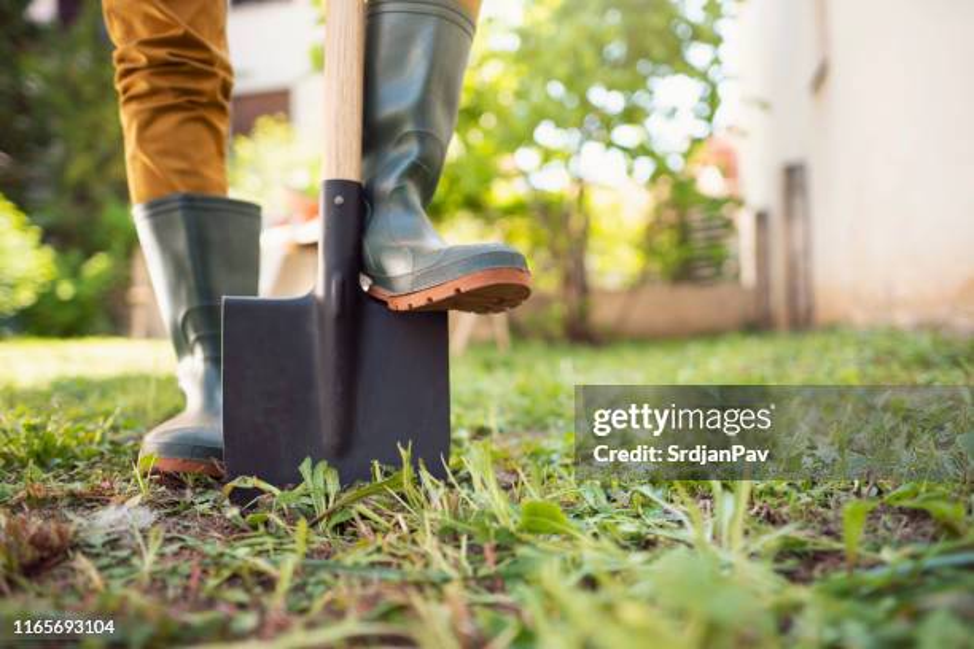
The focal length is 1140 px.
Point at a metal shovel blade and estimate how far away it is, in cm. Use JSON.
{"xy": [331, 369], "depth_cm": 104.4}
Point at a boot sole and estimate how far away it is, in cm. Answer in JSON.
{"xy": [465, 293], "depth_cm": 99.6}
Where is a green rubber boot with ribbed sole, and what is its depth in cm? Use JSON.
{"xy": [191, 312], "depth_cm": 118.3}
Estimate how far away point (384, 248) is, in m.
1.055
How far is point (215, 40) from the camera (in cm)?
121.9
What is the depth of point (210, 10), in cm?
119.7
